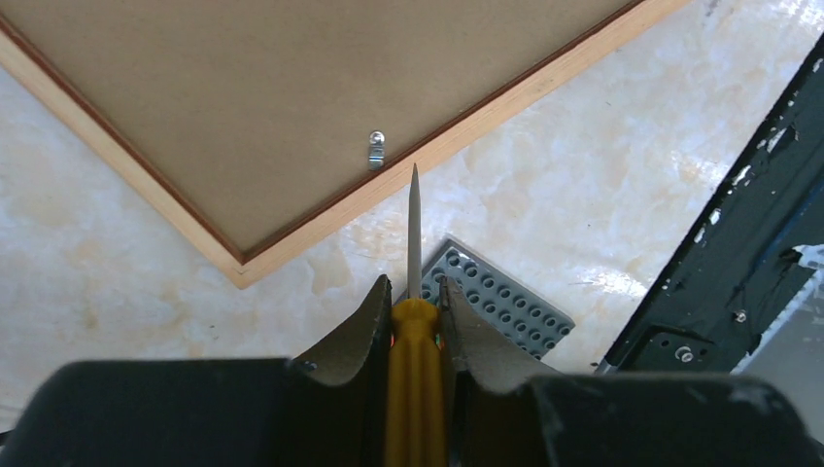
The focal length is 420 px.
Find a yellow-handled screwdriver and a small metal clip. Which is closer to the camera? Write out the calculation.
Yellow-handled screwdriver: pixel (416, 420), depth ≈ 8.8 cm
Small metal clip: pixel (376, 138), depth ≈ 24.6 cm
Compare the depths: 8.8 < 24.6
Closer: yellow-handled screwdriver
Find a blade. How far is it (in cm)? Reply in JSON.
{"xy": [413, 255], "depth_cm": 15.6}
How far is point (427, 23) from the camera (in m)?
0.22
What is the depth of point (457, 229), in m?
0.29
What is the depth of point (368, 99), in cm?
23.5
